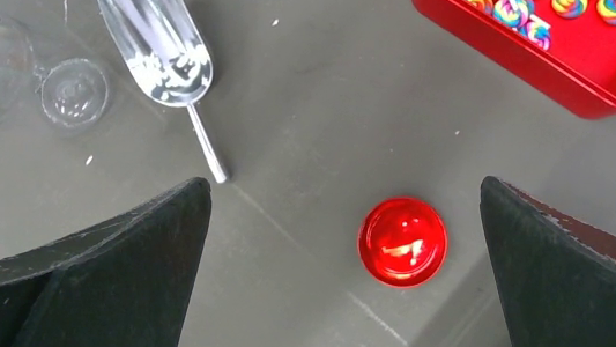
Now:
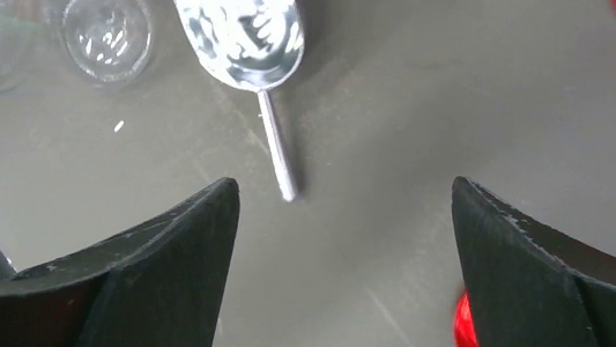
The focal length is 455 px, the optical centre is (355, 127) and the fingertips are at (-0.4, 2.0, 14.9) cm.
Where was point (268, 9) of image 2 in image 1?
[187, 51]
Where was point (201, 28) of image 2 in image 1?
[142, 69]
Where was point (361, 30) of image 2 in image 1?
[255, 57]
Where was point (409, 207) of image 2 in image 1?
[311, 171]
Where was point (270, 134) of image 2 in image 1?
[200, 135]
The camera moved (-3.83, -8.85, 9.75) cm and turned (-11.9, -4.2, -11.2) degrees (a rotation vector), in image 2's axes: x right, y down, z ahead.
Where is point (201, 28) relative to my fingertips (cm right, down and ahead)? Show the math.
Same point in image 1: (142, 69)
Lens distortion: small
Corrected for the turn = (142, 69) rotated by (11.9, 4.2, 11.2) degrees = (195, -66)
Parallax in y = -66 - 28 = -94 px
Pixels from centre = -66 - 127 = -193 px
Depth = (focal length * move down - pixels from centre * move ahead) / parallax = (455 * (-8.85) - (-193) * 9.75) / (-94) = (-4026.75 - (-1881.75)) / (-94) = -2145 / (-94) = 22.8 cm
Right of the camera = (x - centre x) * depth / focal length = (201 - 355) * 22.8 / 455 = -7.7 cm
Down from the camera = (y - centre y) * depth / focal length = (28 - 127) * 22.8 / 455 = -5.0 cm
Offset = (right, down, depth) - fingertips = (-7.7, -5.0, 22.8) - (-0.4, 2.0, 14.9) = (-7.3, -7.0, 7.9) cm
Would the fingertips close on that exact spot? no
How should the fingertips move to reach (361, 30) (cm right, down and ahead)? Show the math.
Same point in image 1: (255, 57)
Lens distortion: small
Corrected for the turn = (255, 57) rotated by (11.9, 4.2, 11.2) degrees = (310, -58)
Parallax in y = -58 - 30 = -88 px
Pixels from centre = -58 - 127 = -185 px
Depth = (focal length * move down - pixels from centre * move ahead) / parallax = (455 * (-8.85) - (-185) * 9.75) / (-88) = (-4026.75 - (-1803.75)) / (-88) = -2223 / (-88) = 25.3 cm
Right of the camera = (x - centre x) * depth / focal length = (361 - 355) * 25.3 / 455 = 0.3 cm
Down from the camera = (y - centre y) * depth / focal length = (30 - 127) * 25.3 / 455 = -5.4 cm
Offset = (right, down, depth) - fingertips = (0.3, -5.4, 25.3) - (-0.4, 2.0, 14.9) = (0.7, -7.4, 10.4) cm
Would the fingertips close on that exact spot? no
